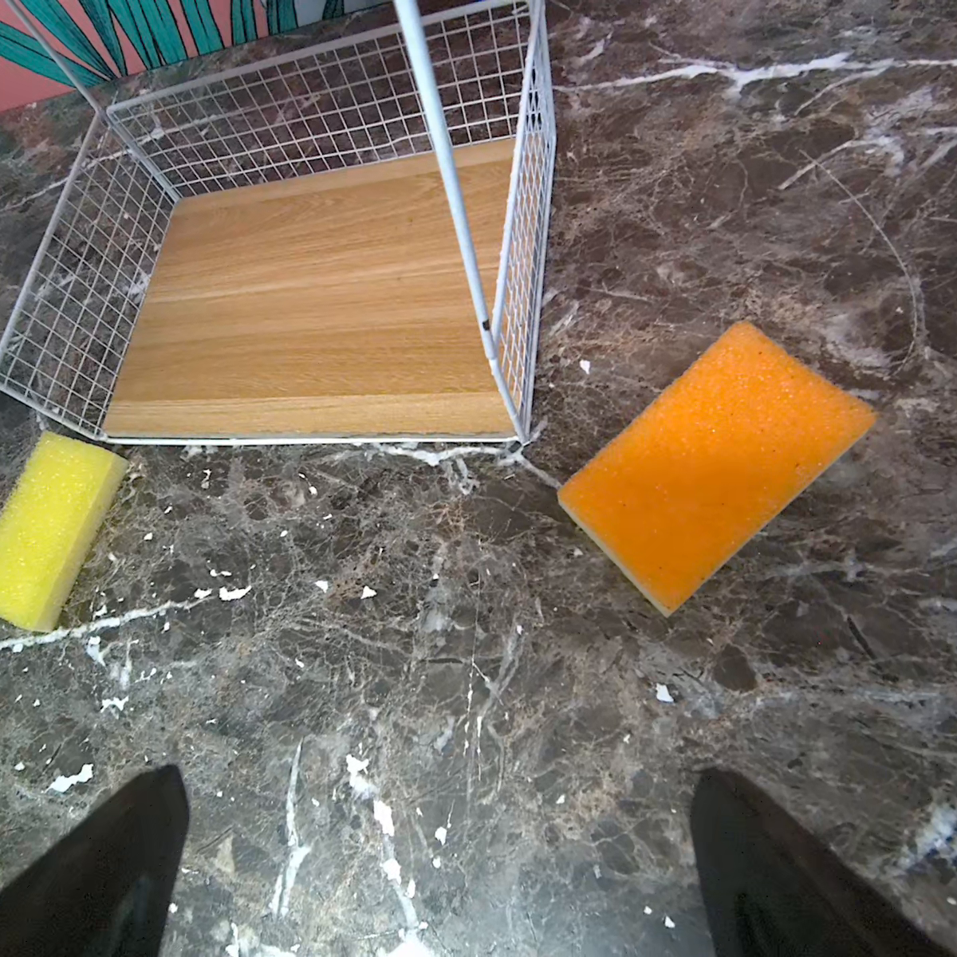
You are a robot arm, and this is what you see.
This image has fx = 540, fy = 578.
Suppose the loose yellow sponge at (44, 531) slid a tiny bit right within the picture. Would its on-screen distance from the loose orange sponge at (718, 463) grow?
no
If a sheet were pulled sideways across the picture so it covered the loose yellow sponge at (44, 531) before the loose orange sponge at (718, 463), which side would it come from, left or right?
left
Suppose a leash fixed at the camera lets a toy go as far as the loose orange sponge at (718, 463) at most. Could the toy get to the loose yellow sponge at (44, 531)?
no
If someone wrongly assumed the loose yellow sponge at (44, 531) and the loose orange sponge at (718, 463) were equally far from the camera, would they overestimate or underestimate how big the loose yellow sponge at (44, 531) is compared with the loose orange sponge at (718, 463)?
underestimate
